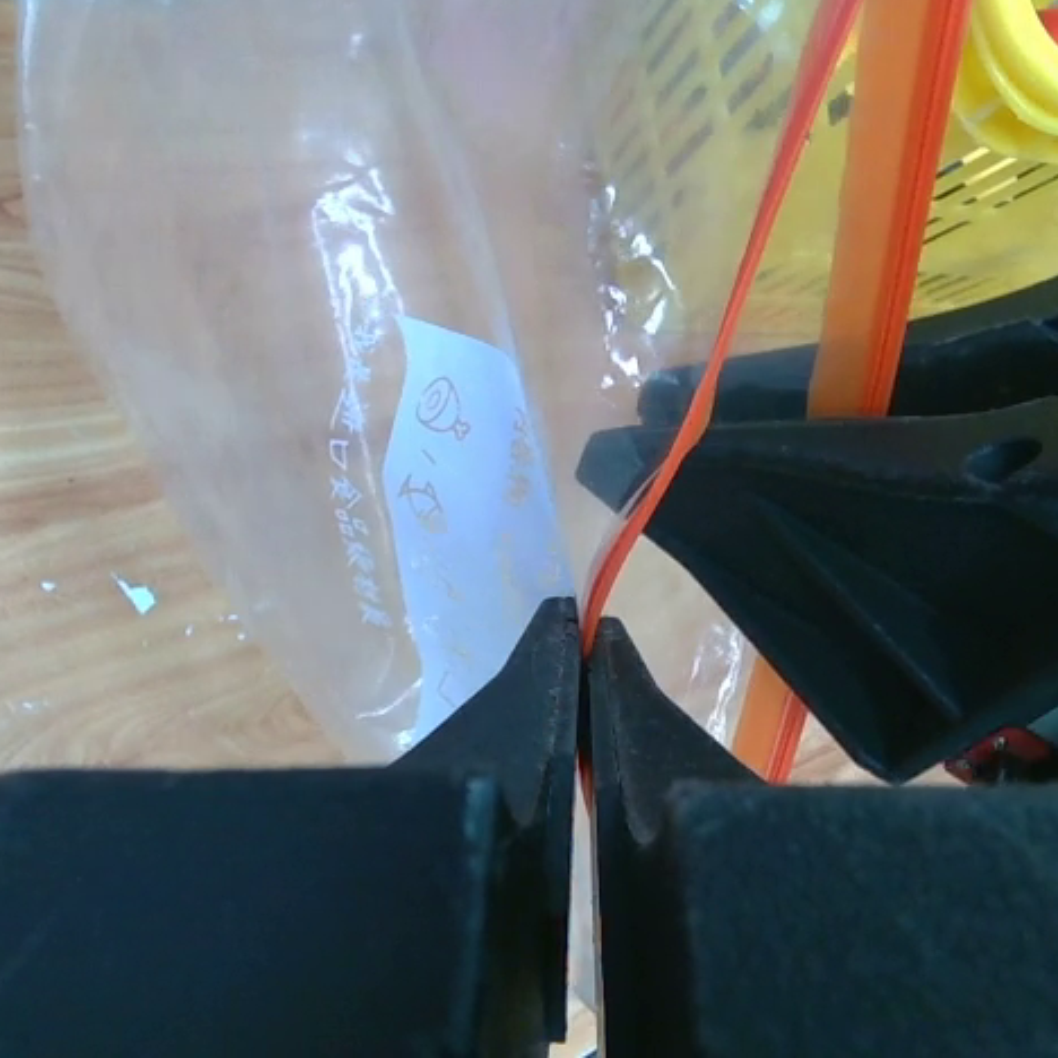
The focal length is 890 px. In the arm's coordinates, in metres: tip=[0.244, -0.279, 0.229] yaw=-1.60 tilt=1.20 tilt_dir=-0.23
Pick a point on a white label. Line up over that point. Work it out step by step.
White label: pixel (441, 460)
Going straight down, the gripper lands at: (328, 703)
Error right in the image ≈ 0.030 m
Error up in the image ≈ 0.096 m
Image right, in the arm's axes = (cos(yaw), sin(yaw)) = (cos(-1.60), sin(-1.60)) = (-0.029, -1.000)
Image up, in the arm's axes = (-sin(yaw), cos(yaw)) = (1.000, -0.029)
Move = error right × image right + error up × image up = 0.030 × (-0.029, -1.000) + 0.096 × (1.000, -0.029) = (0.095, -0.033) m
New position = tip + move = (0.244, -0.279) + (0.095, -0.033) = (0.339, -0.312) m
Length of the move = √(0.095² + (-0.033)²) = 0.101 m
Lined up to begin with (within 0.02 m)? 0.101 ≥ 0.02, so no
